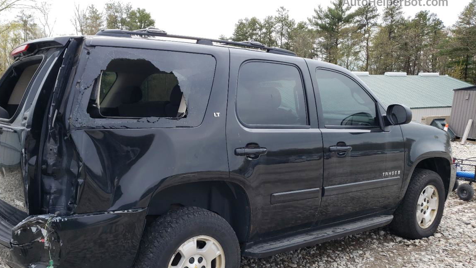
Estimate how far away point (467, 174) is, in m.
6.742
